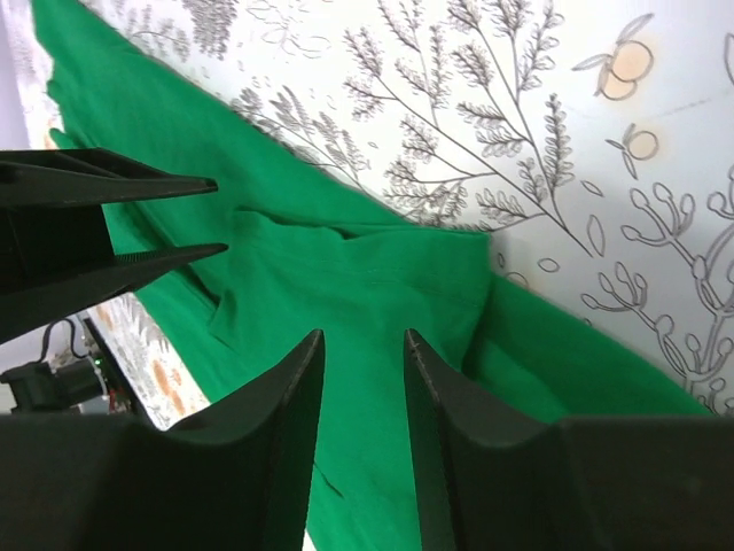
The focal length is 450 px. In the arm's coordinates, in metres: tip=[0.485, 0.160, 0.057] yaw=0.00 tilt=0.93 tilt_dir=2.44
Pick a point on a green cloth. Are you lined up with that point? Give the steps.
Green cloth: pixel (319, 257)
Spot straight below the gripper: (422, 312)
Gap right in the picture ≈ -0.062 m
Gap up in the picture ≈ 0.009 m
Picture right, in the arm's axes = (cos(yaw), sin(yaw)) = (cos(0.00), sin(0.00)) = (1.000, 0.000)
Picture up, in the arm's axes = (-sin(yaw), cos(yaw)) = (0.000, 1.000)
Move = gap right × picture right + gap up × picture up = -0.062 × (1.000, 0.000) + 0.009 × (0.000, 1.000) = (-0.062, 0.009) m
Goal = tip + move = (0.485, 0.160) + (-0.062, 0.009) = (0.423, 0.169) m
Distance to move = √((-0.062)² + 0.009²) = 0.063 m
Lined up (within 0.02 m)? 0.063 ≥ 0.02, so no
